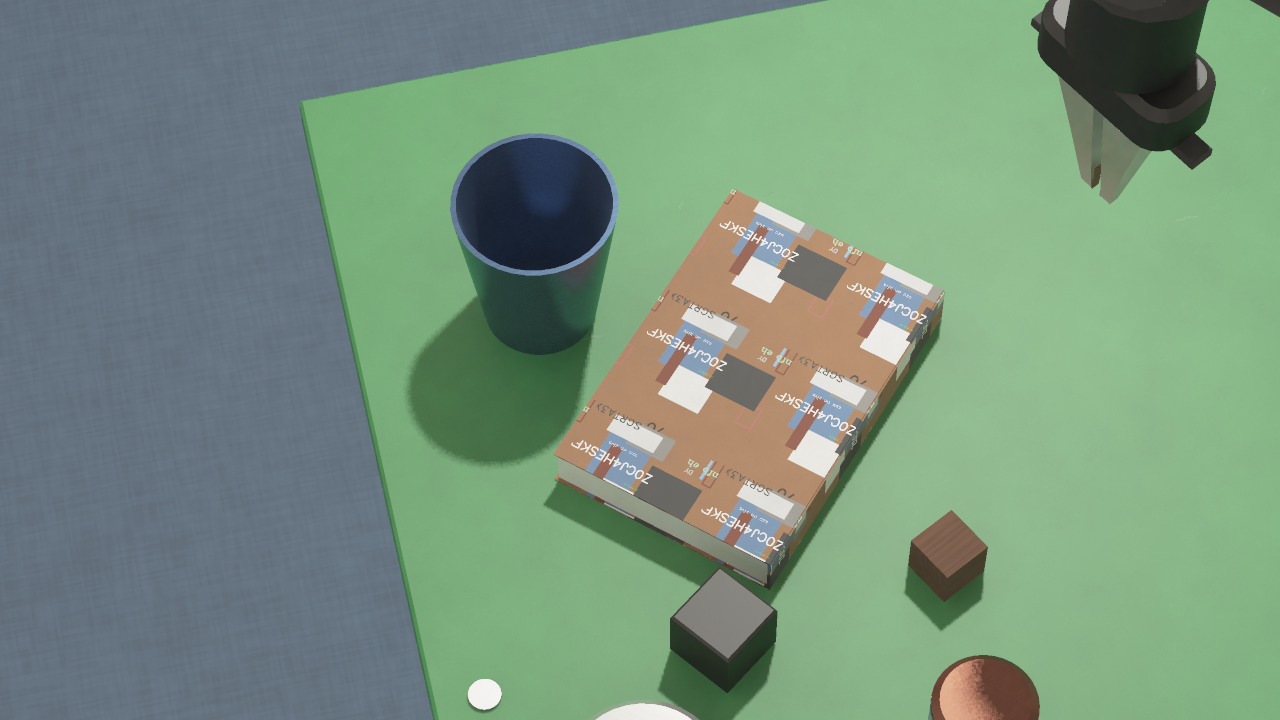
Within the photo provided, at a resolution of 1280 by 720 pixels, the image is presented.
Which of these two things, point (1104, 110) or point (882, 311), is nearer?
point (1104, 110)

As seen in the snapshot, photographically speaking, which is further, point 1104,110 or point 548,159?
point 548,159

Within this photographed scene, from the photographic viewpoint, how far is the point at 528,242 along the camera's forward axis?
207.1 cm

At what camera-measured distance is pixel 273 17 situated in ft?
10.054

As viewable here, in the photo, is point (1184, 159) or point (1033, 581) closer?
point (1184, 159)

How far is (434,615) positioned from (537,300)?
6.98 inches

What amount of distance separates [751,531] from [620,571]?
7.6 centimetres

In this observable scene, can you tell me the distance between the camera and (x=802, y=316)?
203.4 centimetres

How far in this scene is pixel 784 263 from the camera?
2.052m

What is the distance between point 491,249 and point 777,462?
0.206 meters

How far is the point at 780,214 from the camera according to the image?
2068mm

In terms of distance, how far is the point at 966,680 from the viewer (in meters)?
1.808

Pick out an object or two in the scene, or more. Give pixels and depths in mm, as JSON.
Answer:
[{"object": "cup", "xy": [536, 229], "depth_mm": 2063}, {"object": "cube", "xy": [947, 555], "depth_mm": 1960}]

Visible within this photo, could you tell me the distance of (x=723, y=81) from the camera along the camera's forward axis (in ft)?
7.049

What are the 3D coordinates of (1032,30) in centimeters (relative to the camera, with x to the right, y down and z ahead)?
(22.9, -19.2, 216.5)

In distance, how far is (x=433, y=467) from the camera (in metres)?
2.022

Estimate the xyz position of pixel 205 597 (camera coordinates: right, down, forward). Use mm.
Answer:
(-328, 179, 2796)

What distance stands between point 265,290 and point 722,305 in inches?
37.67
